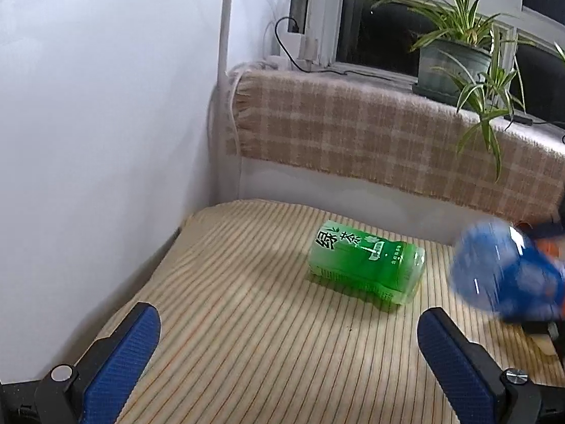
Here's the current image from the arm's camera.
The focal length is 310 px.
is the green cut bottle over 30 mm wide
(Y/N) -> Y
the depth at the green cut bottle? Use mm. Tell me briefly. -> Depth: 308 mm.
